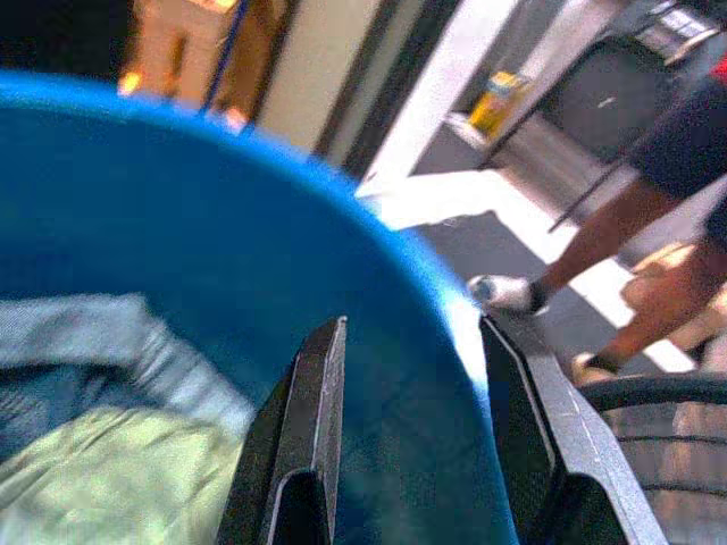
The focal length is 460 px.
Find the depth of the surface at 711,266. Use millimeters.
963
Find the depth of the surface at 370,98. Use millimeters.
993
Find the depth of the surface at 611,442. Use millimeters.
70
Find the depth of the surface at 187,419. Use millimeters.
278
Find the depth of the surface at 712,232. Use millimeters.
965
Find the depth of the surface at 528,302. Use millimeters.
1268
